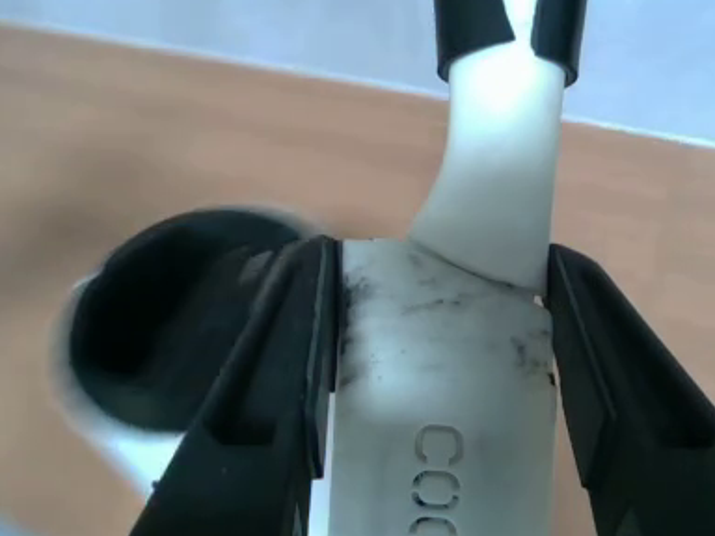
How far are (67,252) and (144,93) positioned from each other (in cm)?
30.0

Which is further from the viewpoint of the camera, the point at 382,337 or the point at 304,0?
the point at 304,0

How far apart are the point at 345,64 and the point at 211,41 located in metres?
0.22

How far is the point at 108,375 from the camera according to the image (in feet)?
1.03

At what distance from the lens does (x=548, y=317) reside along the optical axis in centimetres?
12.4

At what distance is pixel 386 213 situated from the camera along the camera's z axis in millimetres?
650

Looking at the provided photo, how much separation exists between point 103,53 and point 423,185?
61.4 centimetres

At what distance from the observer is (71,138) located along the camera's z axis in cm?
84.6

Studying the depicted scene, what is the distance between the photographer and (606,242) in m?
0.58

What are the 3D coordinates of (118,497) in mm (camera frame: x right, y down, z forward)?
(-185, 179, 483)

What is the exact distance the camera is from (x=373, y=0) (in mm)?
707

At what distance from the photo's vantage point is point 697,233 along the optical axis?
582mm

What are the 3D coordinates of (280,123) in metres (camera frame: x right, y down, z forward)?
(-0.098, -0.183, 0.789)

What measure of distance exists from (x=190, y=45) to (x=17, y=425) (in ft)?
1.97

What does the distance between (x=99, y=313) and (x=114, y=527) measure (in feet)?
0.74

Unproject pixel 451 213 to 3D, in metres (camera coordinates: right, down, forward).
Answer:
(0.020, -0.011, 0.127)

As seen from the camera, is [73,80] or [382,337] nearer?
[382,337]

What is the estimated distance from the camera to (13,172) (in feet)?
2.67

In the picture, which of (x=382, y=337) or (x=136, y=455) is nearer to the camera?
(x=382, y=337)

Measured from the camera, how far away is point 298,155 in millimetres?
745

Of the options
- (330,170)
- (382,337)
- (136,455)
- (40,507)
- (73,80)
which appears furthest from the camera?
(73,80)

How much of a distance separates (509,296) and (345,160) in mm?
607

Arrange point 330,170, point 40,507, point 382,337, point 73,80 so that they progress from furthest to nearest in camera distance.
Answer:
1. point 73,80
2. point 330,170
3. point 40,507
4. point 382,337
